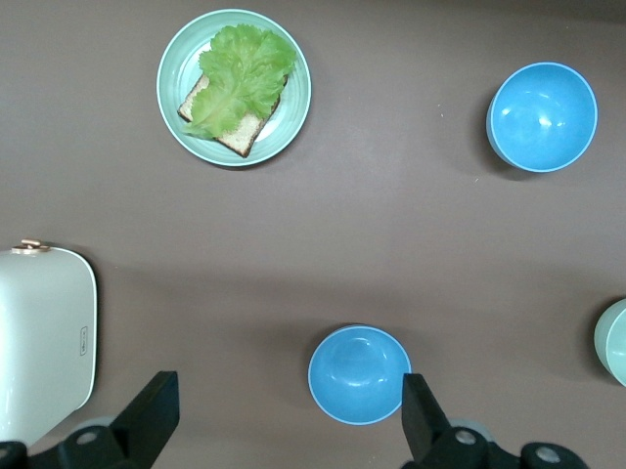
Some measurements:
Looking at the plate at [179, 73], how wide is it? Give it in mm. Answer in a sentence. My estimate is 195 mm.
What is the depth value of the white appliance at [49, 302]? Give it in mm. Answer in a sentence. It's roughly 427 mm from the lens.
